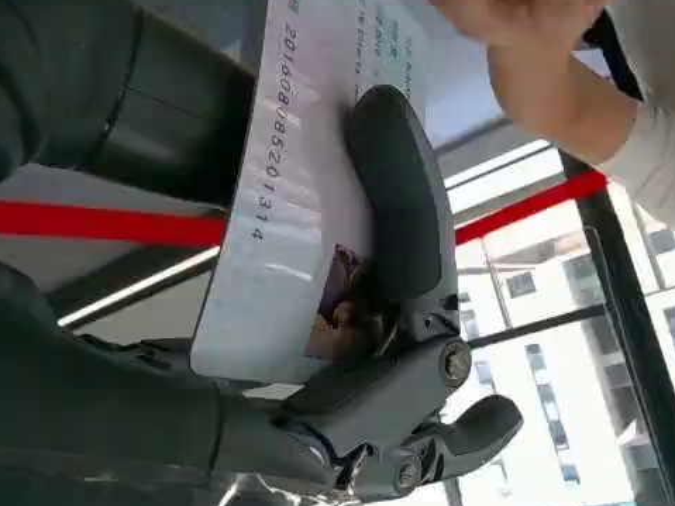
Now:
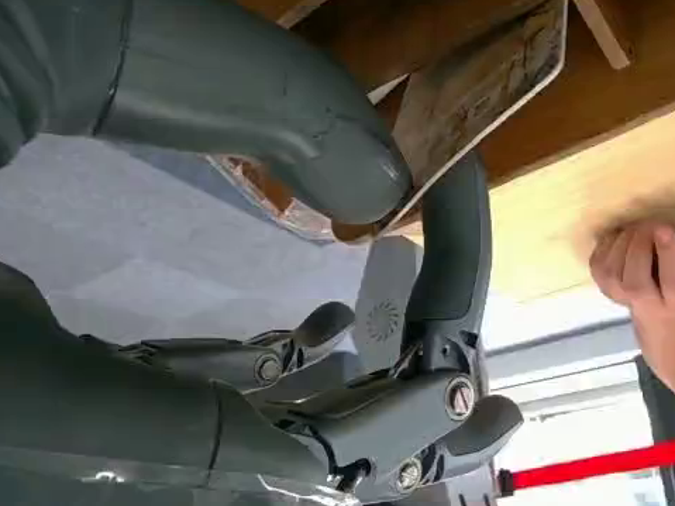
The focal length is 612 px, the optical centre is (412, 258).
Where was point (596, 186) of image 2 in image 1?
out of view
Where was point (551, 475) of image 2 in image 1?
[467, 234]
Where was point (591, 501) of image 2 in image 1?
[530, 284]
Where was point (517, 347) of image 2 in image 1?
[443, 151]
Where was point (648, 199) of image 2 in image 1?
out of view
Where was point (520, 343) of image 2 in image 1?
[444, 146]
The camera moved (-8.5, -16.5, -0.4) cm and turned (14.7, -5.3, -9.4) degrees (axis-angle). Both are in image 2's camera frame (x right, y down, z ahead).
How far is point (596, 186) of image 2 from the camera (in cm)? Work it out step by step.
Same point in image 1: out of view, so can't triangulate
Depth ≈ 43.9 cm
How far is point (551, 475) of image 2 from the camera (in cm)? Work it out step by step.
Same point in image 1: (467, 234)
Lens distortion: small
With the camera's turn undone = (467, 234) rotated by (-14.7, 5.3, 9.4) degrees = (517, 408)
Shift in y = 408 − 475 = -67 px
Pixels from centre = 408 − 258 = 150 px
Depth = (focal length × move down − pixels from centre × move ahead) ÷ shift = (612 × (-16.5) − 150 × (-0.4)) ÷ (-67) = (-10098 − (-60)) ÷ (-67) = -10038 ÷ (-67) = 149.8 cm
